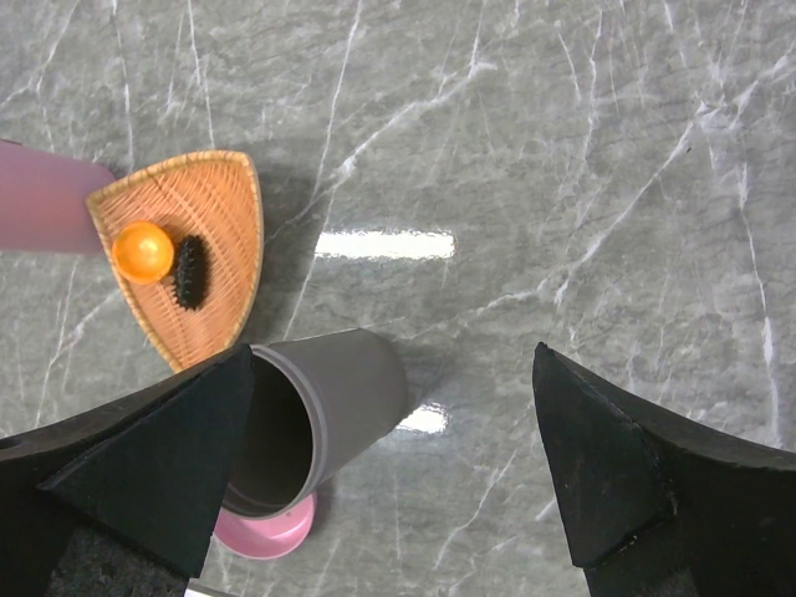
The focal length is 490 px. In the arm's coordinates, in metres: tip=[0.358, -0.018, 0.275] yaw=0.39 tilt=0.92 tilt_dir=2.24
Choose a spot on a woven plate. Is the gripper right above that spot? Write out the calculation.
Woven plate: at (203, 193)
Going straight down, the gripper lands at: (515, 316)
Offset right in the image: about -0.296 m
Offset up in the image: about 0.115 m
Image right, in the arm's axes = (cos(yaw), sin(yaw)) = (cos(0.39), sin(0.39)) = (0.925, 0.380)
Image up, in the arm's axes = (-sin(yaw), cos(yaw)) = (-0.380, 0.925)
Move = offset right * image right + offset up * image up = -0.296 * (0.925, 0.380) + 0.115 * (-0.380, 0.925) = (-0.318, -0.006) m
Target = tip + move = (0.358, -0.018) + (-0.318, -0.006) = (0.040, -0.024) m
Length of the move = sqrt((-0.318)^2 + (-0.006)^2) = 0.318 m
Lined up (within 0.02 m)? 0.318 >= 0.02, so no
